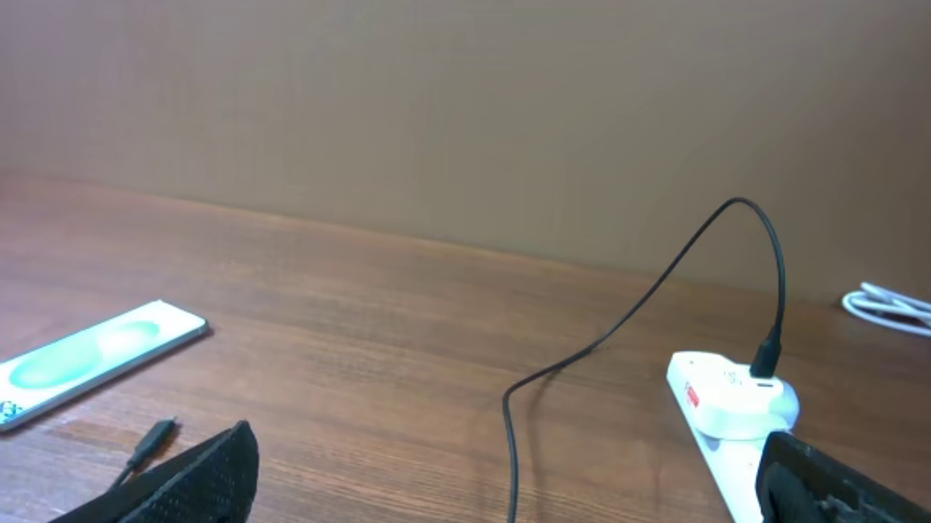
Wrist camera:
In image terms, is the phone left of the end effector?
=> Yes
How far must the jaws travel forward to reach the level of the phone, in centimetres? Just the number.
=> 21.3
